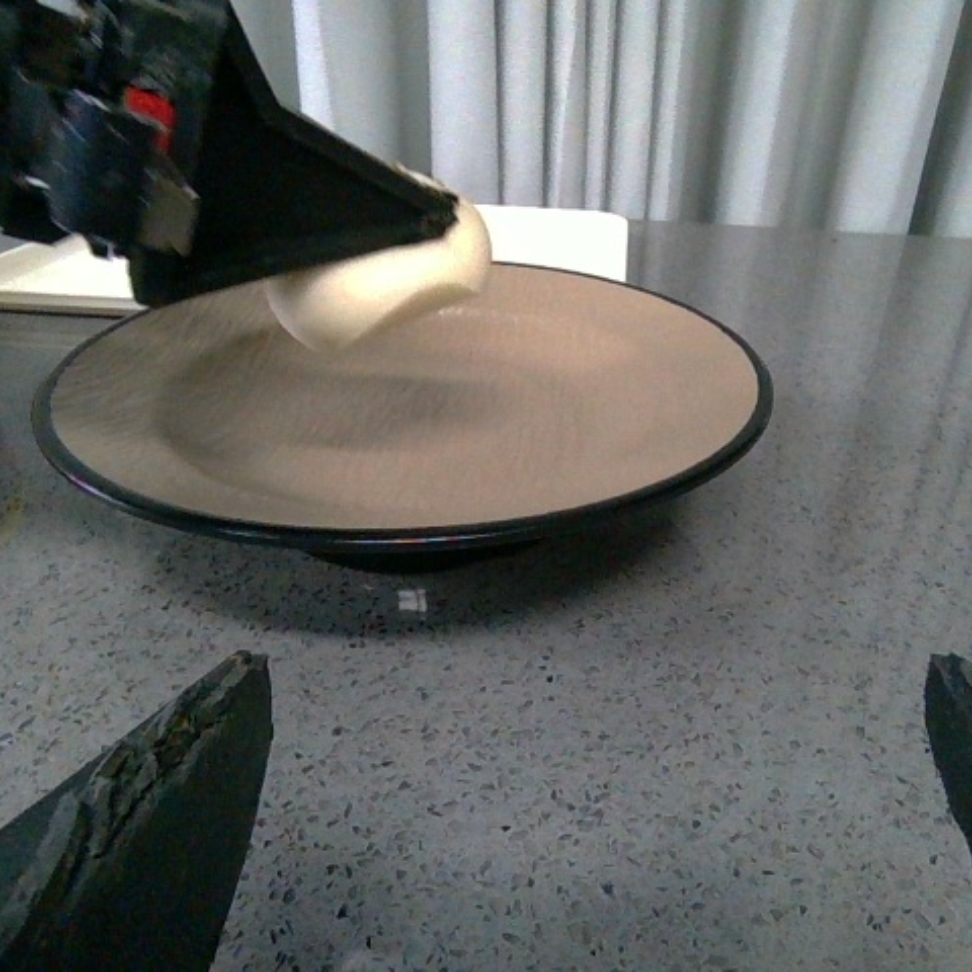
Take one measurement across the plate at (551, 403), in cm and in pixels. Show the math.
True size ≈ 20.2 cm
Opposite edges: (39, 442), (770, 384)
Size in the image = √((770 − 39)² + (442 − 384)²) = 733 px
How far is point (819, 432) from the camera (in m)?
0.338
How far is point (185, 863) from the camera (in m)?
0.079
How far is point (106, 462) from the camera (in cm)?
19.7
